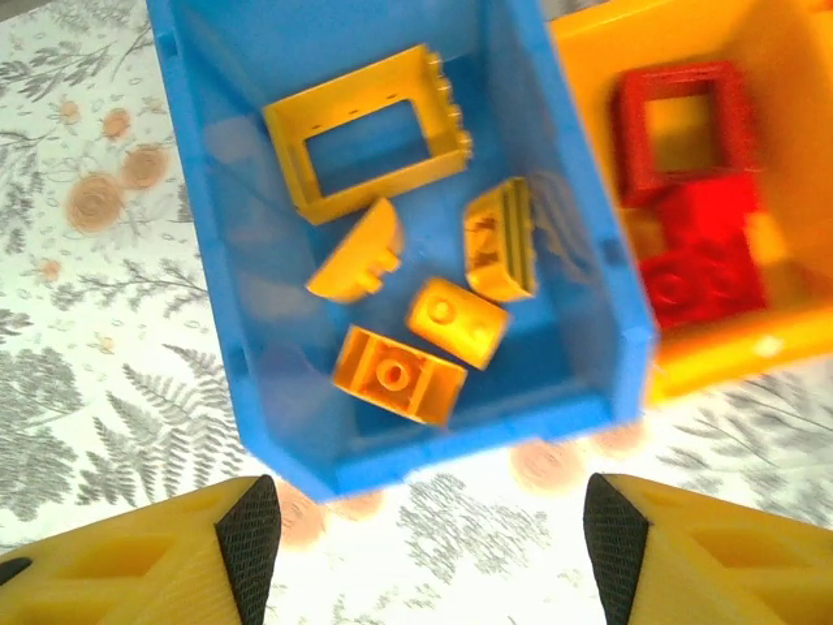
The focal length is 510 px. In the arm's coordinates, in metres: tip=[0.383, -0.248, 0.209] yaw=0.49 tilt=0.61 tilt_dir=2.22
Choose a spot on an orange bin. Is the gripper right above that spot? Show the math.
Orange bin: at (778, 39)
Going straight down, the gripper lands at: (462, 432)
Error right in the picture: about 0.148 m
Error up in the picture: about 0.175 m
Picture right, in the arm's axes = (cos(yaw), sin(yaw)) = (cos(0.49), sin(0.49)) = (0.882, 0.471)
Picture up, in the arm's axes = (-sin(yaw), cos(yaw)) = (-0.471, 0.882)
Move = error right * picture right + error up * picture up = 0.148 * (0.882, 0.471) + 0.175 * (-0.471, 0.882) = (0.048, 0.224) m
Target = tip + move = (0.383, -0.248) + (0.048, 0.224) = (0.431, -0.024) m
Distance to move = sqrt(0.048^2 + 0.224^2) = 0.229 m
Lined up (within 0.02 m)? 0.229 >= 0.02, so no
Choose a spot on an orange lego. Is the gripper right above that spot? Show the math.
Orange lego: at (388, 374)
Going straight down, the gripper lands at: (462, 432)
Error right in the picture: about -0.037 m
Error up in the picture: about 0.028 m
Picture right, in the arm's axes = (cos(yaw), sin(yaw)) = (cos(0.49), sin(0.49)) = (0.882, 0.471)
Picture up, in the arm's axes = (-sin(yaw), cos(yaw)) = (-0.471, 0.882)
Move = error right * picture right + error up * picture up = -0.037 * (0.882, 0.471) + 0.028 * (-0.471, 0.882) = (-0.046, 0.007) m
Target = tip + move = (0.383, -0.248) + (-0.046, 0.007) = (0.337, -0.241) m
Distance to move = sqrt((-0.046)^2 + 0.007^2) = 0.047 m
Lined up (within 0.02 m)? 0.047 >= 0.02, so no
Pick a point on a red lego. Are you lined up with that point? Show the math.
Red lego: at (719, 78)
Going straight down, the gripper lands at: (462, 432)
Error right in the picture: about 0.133 m
Error up in the picture: about 0.174 m
Picture right, in the arm's axes = (cos(yaw), sin(yaw)) = (cos(0.49), sin(0.49)) = (0.882, 0.471)
Picture up, in the arm's axes = (-sin(yaw), cos(yaw)) = (-0.471, 0.882)
Move = error right * picture right + error up * picture up = 0.133 * (0.882, 0.471) + 0.174 * (-0.471, 0.882) = (0.035, 0.216) m
Target = tip + move = (0.383, -0.248) + (0.035, 0.216) = (0.418, -0.032) m
Distance to move = sqrt(0.035^2 + 0.216^2) = 0.219 m
Lined up (within 0.02 m)? 0.219 >= 0.02, so no
